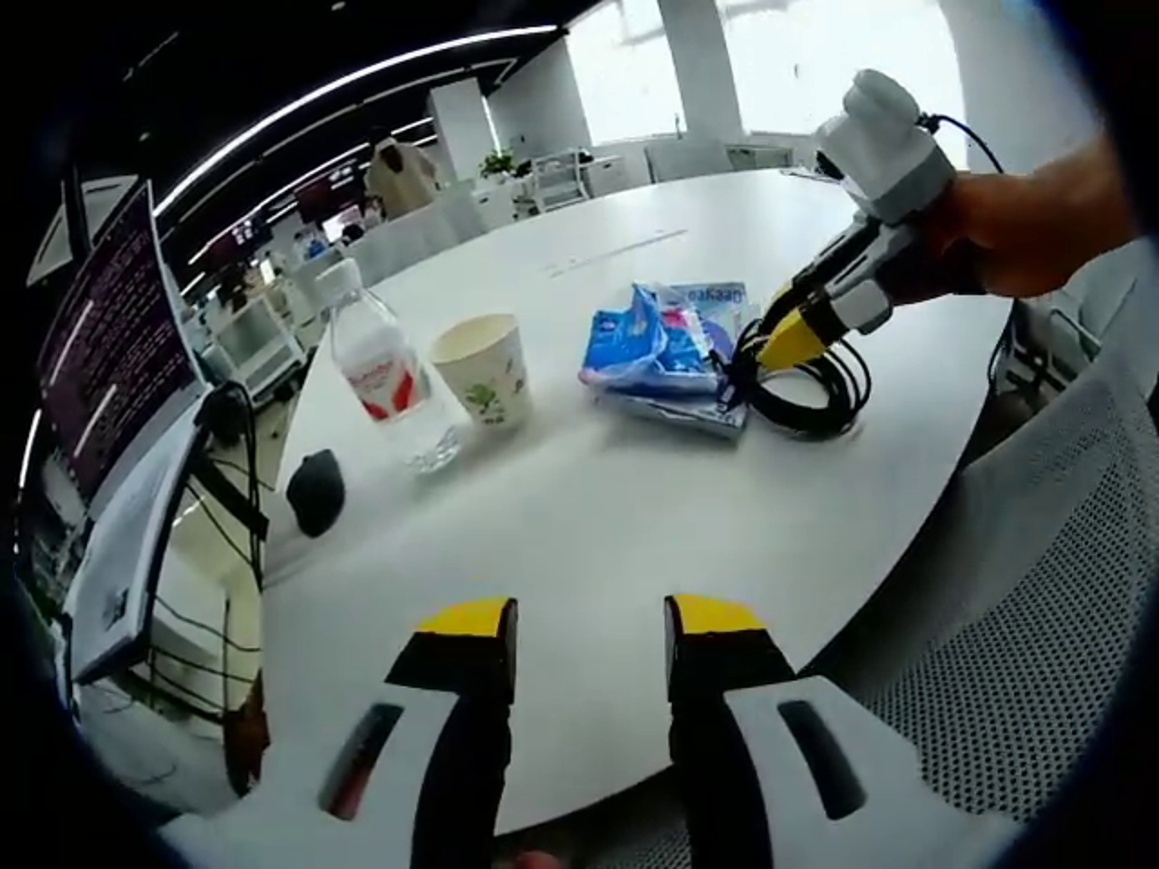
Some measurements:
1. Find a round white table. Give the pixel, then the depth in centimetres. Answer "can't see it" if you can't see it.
[544, 544], 22.4 centimeters
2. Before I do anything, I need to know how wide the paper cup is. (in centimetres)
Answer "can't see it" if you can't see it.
6.2 centimeters.
